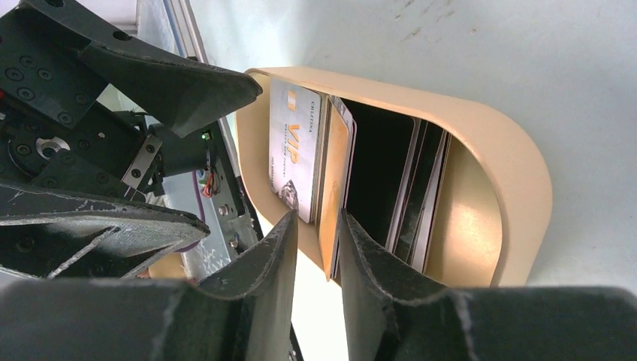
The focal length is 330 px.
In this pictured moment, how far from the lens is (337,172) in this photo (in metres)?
0.164

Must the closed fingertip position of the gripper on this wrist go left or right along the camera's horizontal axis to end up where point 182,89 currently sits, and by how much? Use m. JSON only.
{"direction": "left", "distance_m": 0.077}

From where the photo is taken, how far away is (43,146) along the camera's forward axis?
167 millimetres

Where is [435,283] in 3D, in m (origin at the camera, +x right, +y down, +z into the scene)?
(0.026, 0.024, 0.074)

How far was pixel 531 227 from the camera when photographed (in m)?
0.111

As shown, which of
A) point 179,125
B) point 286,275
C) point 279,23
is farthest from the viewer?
point 279,23

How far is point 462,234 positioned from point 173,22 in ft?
1.444

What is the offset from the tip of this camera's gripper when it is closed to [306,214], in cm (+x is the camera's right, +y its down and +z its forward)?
(-0.8, 0.5, 6.2)

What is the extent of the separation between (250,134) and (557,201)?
19.7 cm

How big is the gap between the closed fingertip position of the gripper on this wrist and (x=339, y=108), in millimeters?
54

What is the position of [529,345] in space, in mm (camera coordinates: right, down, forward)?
(19, 15, 30)

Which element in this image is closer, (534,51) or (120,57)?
(534,51)

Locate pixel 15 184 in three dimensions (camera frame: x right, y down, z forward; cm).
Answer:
(-11.7, 0.1, 12.3)

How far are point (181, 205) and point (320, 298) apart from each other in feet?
1.571

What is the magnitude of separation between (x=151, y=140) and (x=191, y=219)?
0.110 metres

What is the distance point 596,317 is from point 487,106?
0.374ft

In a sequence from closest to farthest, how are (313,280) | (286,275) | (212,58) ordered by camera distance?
(286,275) < (313,280) < (212,58)

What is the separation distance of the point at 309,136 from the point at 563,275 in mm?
135

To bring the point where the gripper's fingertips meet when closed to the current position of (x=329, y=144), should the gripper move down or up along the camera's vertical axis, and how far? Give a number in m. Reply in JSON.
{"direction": "up", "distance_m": 0.037}

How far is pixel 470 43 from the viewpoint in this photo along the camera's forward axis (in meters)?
0.129

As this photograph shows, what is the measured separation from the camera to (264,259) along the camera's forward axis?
8.9 centimetres

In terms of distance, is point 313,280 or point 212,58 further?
point 212,58

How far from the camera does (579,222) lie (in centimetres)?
11.3

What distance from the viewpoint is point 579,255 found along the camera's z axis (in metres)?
0.116

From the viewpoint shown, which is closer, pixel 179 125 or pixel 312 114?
pixel 312 114

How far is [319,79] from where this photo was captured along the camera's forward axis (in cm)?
16.6

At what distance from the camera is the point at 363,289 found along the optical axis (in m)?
0.069
